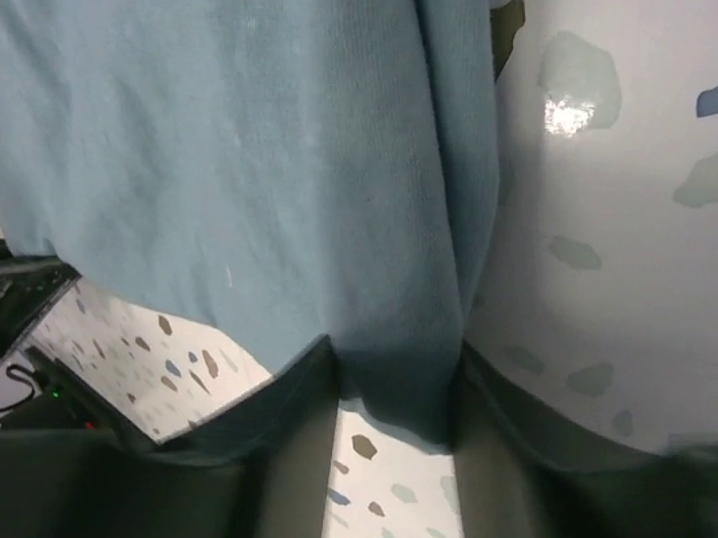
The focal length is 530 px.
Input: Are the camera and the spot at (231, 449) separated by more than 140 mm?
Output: Nope
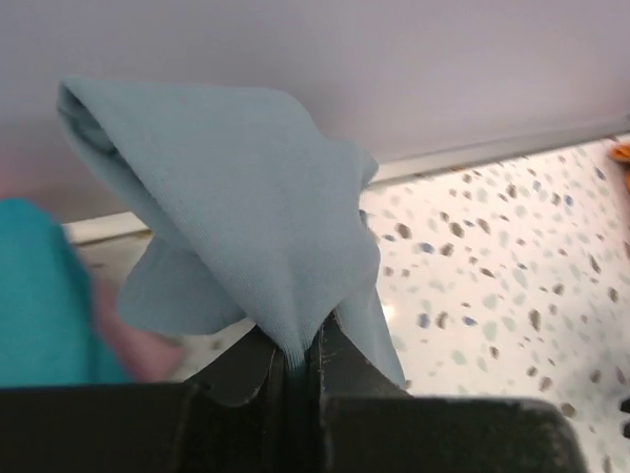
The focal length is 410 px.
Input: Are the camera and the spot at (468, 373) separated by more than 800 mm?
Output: Nope
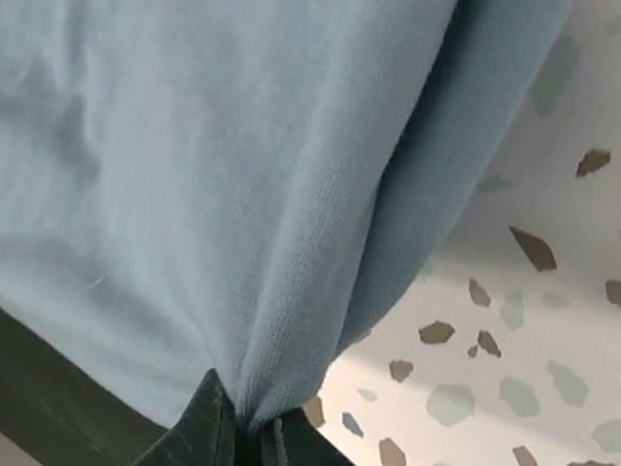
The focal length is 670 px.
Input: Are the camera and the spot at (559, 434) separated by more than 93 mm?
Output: Yep
